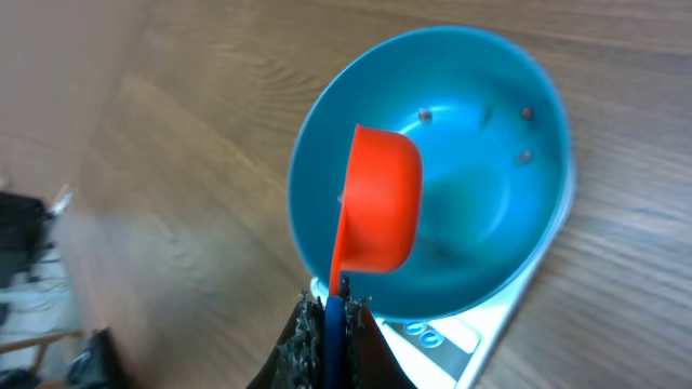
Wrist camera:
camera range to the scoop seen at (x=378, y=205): 0.130 metres
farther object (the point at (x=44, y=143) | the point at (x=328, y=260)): The point at (x=44, y=143)
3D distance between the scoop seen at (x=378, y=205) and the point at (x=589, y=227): 0.174 metres
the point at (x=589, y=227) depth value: 0.223 metres
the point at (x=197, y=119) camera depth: 0.535 metres
